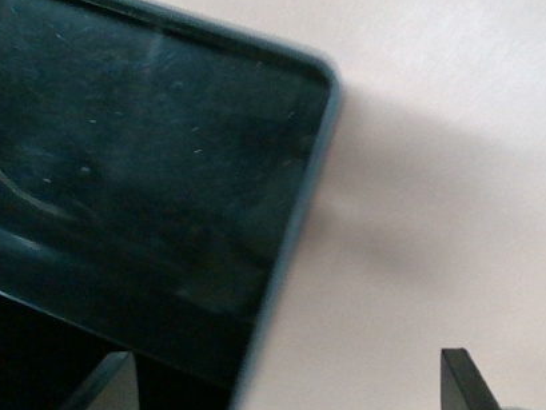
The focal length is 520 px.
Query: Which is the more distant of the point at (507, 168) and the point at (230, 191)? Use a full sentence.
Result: Of the pair the point at (507, 168) and the point at (230, 191), the one farther out is the point at (230, 191).
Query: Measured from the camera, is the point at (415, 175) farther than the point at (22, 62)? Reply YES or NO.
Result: NO
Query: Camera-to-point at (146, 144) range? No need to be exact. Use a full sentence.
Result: Looking through the camera, the point at (146, 144) is about 345 mm away.
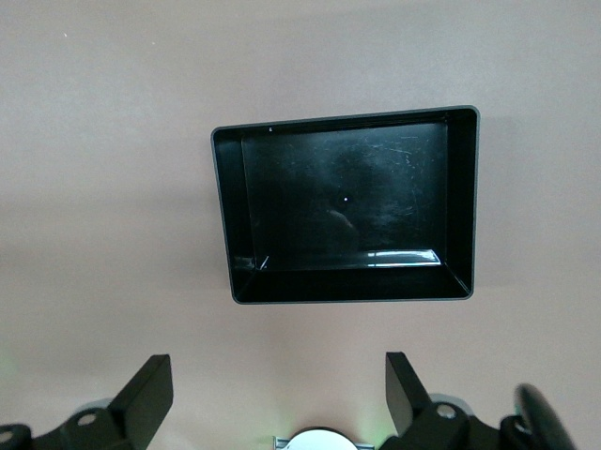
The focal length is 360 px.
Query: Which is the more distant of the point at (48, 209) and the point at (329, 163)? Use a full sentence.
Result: Of the pair the point at (48, 209) and the point at (329, 163), the one farther out is the point at (48, 209).
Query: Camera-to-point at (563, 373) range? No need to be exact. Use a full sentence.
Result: Looking through the camera, the point at (563, 373) is about 574 mm away.
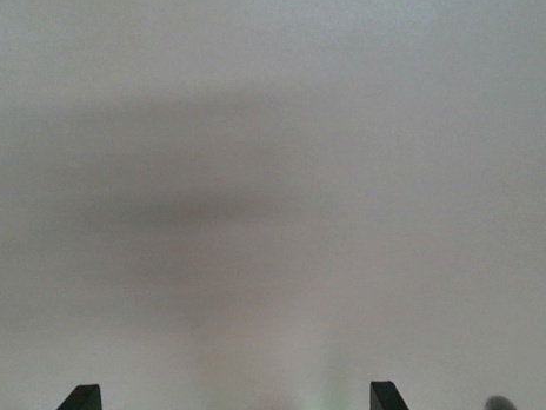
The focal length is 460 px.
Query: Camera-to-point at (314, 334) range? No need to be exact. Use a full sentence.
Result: Looking through the camera, the point at (314, 334) is about 617 mm away.
